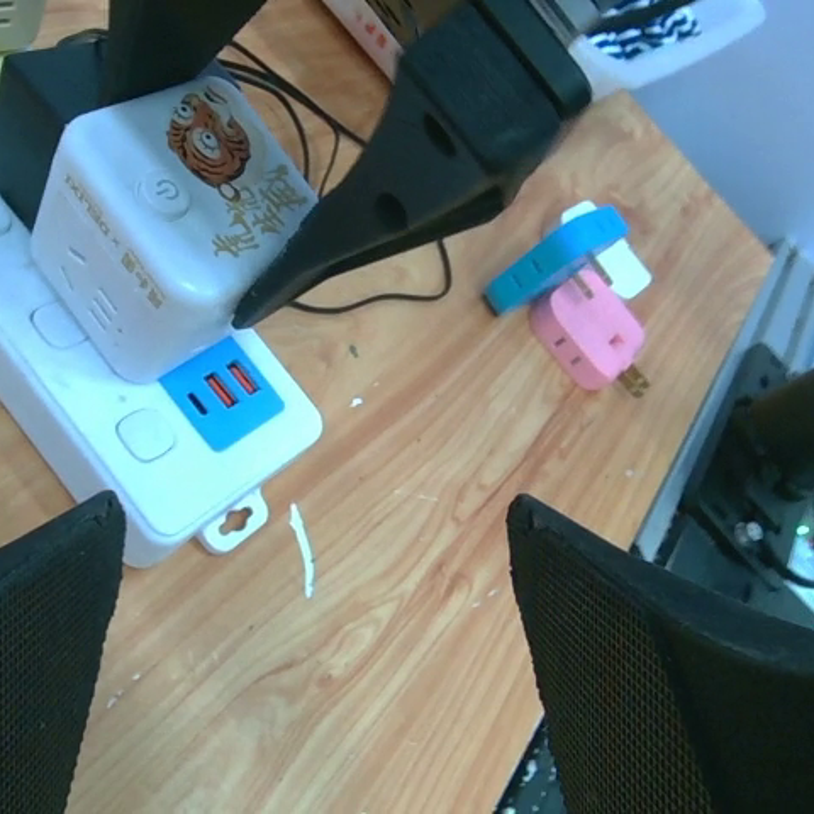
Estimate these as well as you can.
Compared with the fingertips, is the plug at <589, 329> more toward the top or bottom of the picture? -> top
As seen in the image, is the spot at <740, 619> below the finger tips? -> yes
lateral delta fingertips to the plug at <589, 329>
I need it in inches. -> right 5.6
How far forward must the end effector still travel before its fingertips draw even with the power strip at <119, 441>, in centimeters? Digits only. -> 4.6
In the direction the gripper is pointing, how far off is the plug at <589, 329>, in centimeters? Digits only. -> 20.4
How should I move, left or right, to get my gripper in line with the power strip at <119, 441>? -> left
